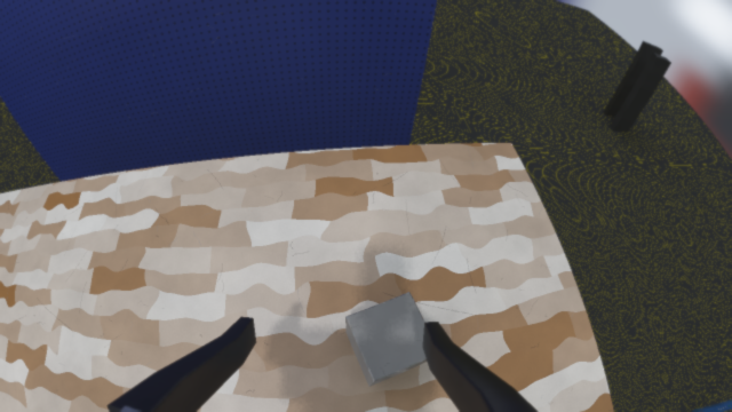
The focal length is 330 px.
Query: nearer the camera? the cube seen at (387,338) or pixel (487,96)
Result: The cube seen at (387,338).
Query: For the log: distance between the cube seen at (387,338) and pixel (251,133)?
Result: ~0.62 m.
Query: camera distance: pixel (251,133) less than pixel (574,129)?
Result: Yes.
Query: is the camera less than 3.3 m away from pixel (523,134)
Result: Yes.
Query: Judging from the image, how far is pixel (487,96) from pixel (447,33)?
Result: ~0.94 m.
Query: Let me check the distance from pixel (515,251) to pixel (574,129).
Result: ~2.14 m.
